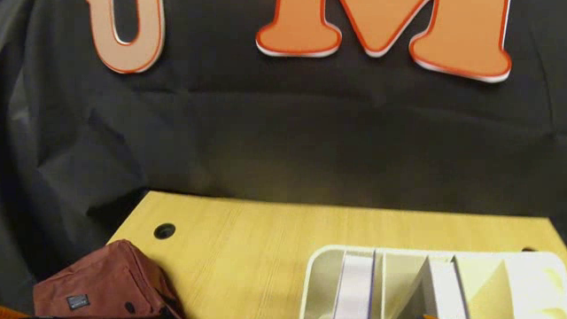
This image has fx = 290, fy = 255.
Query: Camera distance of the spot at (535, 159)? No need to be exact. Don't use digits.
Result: Thirty-seven centimetres.
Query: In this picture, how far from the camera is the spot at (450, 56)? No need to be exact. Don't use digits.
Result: Thirty-one centimetres.
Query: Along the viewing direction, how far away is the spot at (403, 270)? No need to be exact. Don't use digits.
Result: Twenty-eight centimetres.
